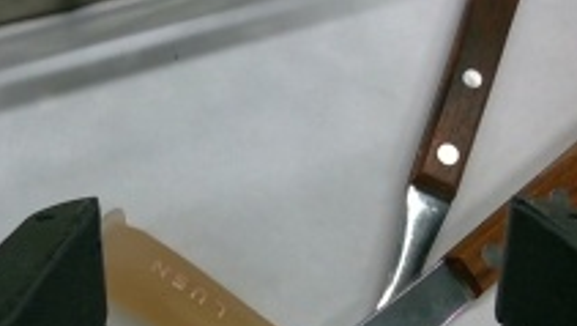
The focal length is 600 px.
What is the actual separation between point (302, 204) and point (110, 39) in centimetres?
7.3

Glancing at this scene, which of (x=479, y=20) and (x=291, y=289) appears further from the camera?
(x=479, y=20)

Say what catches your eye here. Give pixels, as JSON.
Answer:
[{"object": "wooden-handled knife", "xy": [499, 234]}]

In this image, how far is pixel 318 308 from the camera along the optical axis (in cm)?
15.2

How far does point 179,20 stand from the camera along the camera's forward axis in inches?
7.05

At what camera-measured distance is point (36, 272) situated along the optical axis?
7.1cm

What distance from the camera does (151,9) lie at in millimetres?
179

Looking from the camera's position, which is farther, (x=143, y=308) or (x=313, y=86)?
(x=313, y=86)

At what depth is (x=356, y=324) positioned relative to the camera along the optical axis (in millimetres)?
145

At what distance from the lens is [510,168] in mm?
179

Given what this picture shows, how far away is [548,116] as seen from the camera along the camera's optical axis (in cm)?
18.9

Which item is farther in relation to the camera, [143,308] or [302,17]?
[302,17]

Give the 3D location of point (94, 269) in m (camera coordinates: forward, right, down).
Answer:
(0.088, -0.030, 0.016)

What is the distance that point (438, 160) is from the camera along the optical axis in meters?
0.165

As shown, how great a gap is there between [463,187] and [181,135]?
0.269ft

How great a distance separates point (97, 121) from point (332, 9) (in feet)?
0.267

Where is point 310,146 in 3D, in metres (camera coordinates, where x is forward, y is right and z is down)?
(0.171, 0.006, -0.005)

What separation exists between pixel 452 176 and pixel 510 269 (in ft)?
0.227
